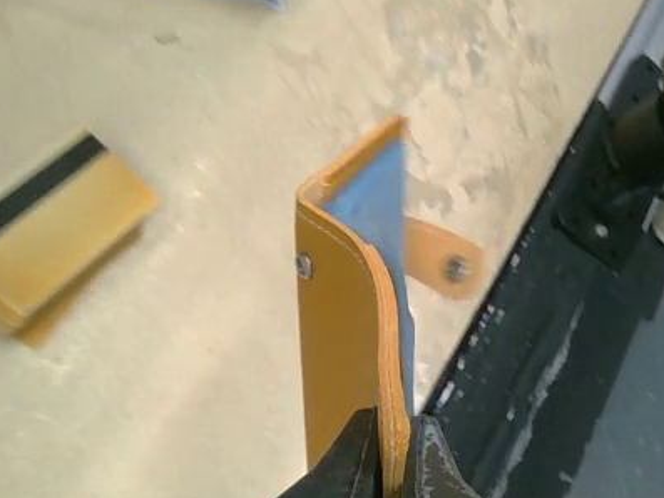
<question>Which one is farther, camera-wise: pixel (556,45) or pixel (268,151)?</question>
<answer>pixel (556,45)</answer>
<question>Find the depth of pixel (335,378). Use centimeters. Digits only.</question>
<answer>16.1</answer>
<question>Need to know the nearer one: pixel (551,365) or pixel (417,428).</question>
<answer>pixel (417,428)</answer>
<question>Quick one: pixel (357,355) nearer the lens than pixel (350,121)? Reply YES or NO.</question>
<answer>YES.</answer>
<question>How far does pixel (350,121) sit from pixel (417,428), in centimeters? Digits only.</question>
<answer>37.7</answer>
